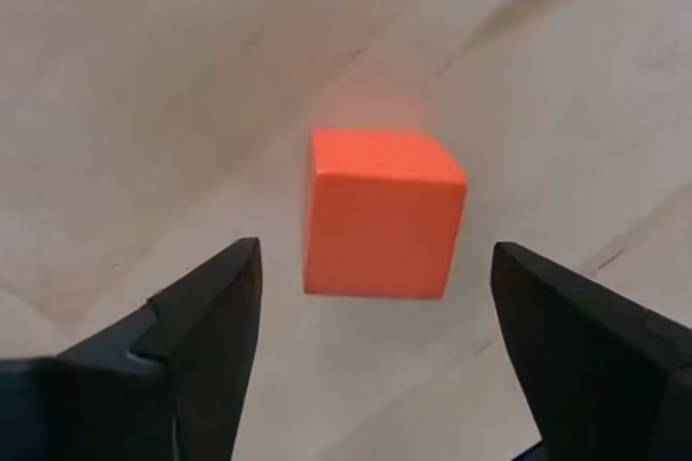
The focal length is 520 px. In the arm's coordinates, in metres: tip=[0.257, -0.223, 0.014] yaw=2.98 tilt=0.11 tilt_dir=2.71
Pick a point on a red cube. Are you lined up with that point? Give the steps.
Red cube: at (380, 212)
Where the gripper would land: (392, 268)
Gap right in the picture ≈ -0.003 m
Gap up in the picture ≈ 0.015 m
Picture right, in the arm's axes = (cos(yaw), sin(yaw)) = (cos(2.98), sin(2.98)) = (-0.987, 0.161)
Picture up, in the arm's axes = (-sin(yaw), cos(yaw)) = (-0.161, -0.987)
Move = gap right × picture right + gap up × picture up = -0.003 × (-0.987, 0.161) + 0.015 × (-0.161, -0.987) = (0.001, -0.015) m
Goal = tip + move = (0.257, -0.223) + (0.001, -0.015) = (0.258, -0.238) m
Distance to move = √(0.001² + (-0.015)²) = 0.015 m
Lined up (within 0.02 m)? 0.015 < 0.02, so yes
